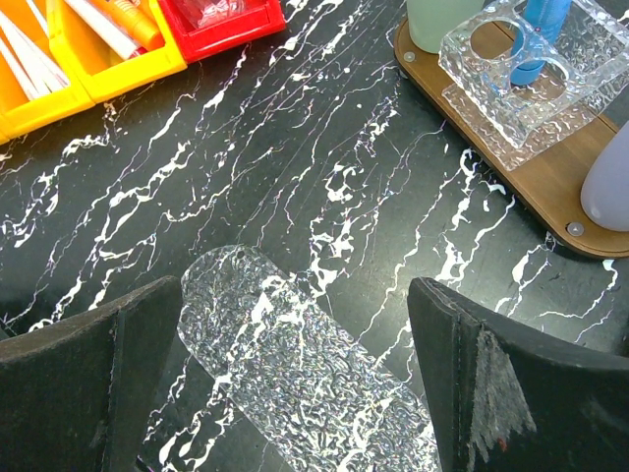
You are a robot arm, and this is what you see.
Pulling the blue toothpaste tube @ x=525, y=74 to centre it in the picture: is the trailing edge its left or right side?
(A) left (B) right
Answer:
B
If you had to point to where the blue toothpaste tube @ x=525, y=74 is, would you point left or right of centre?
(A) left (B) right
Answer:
B
